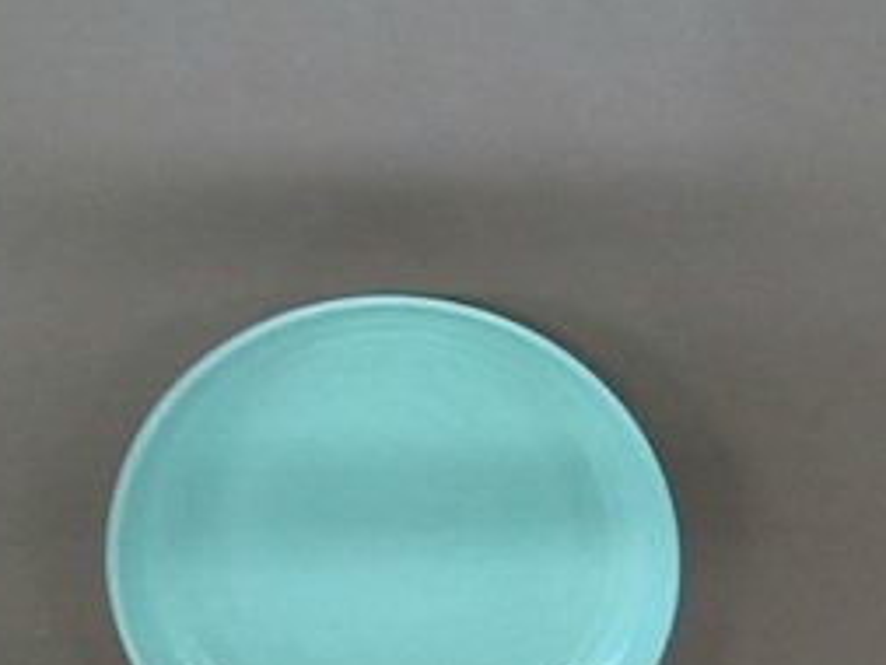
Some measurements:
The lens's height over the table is 460mm.
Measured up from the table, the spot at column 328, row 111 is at 0mm.
